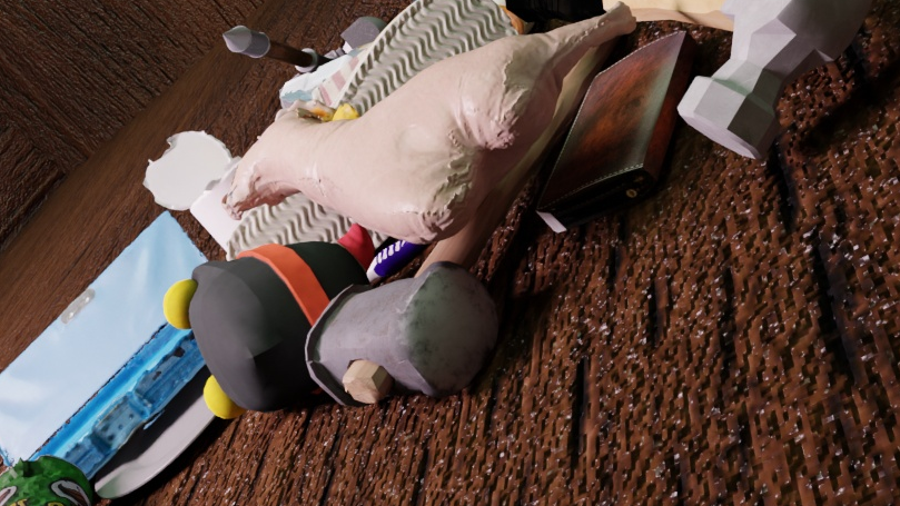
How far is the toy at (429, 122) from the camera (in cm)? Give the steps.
Edges: (240, 159), (635, 26)
Real size across the line of sight ≈ 23.6 cm
Apparent size = √((635 - 240)² + (159 - 26)²) = 417 px
Focal length ≈ 1020 px
Distance = focal length · real size / apparent size = 1020 · 23.6 / 417 = 57.7 cm
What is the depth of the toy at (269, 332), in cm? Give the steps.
Edges: (166, 318), (374, 250)
Real size across the line of sight ≈ 12.9 cm
Apparent size = √((374 - 166)² + (318 - 250)²) = 219 px
Distance = focal length · real size / apparent size = 1020 · 12.9 / 219 = 60.1 cm
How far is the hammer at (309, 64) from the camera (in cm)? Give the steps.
Edges: (223, 37), (385, 25)
Real size across the line of sight ≈ 16.4 cm
Apparent size = √((385 - 223)² + (37 - 25)²) = 162 px
Distance = focal length · real size / apparent size = 1020 · 16.4 / 162 = 103.3 cm
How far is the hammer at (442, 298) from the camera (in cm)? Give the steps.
Edges: (307, 343), (615, 42)
Real size across the line of sight ≈ 24.7 cm
Apparent size = √((615 - 307)² + (343 - 42)²) = 431 px
Distance = focal length · real size / apparent size = 1020 · 24.7 / 431 = 58.5 cm
